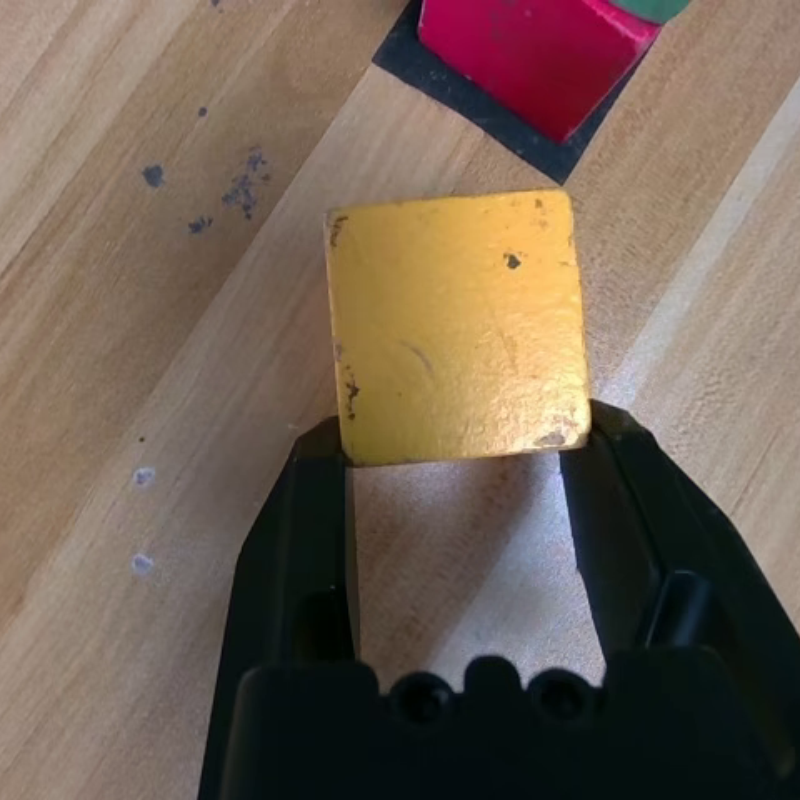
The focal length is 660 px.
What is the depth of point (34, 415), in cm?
13.6
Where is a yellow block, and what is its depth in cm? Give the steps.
Pixel: (455, 290)
Edges: (446, 198), (469, 457)
Size in pixels = √((469 - 446)² + (457 - 198)²) = 260 px
True size ≈ 3.9 cm
Distance from the camera = focal length · true size / size in pixels = 660 · 3.9 / 260 = 9.9 cm
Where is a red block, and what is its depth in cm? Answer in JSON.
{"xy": [547, 59], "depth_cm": 11.9}
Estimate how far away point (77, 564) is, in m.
0.136
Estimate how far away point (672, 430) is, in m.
0.143
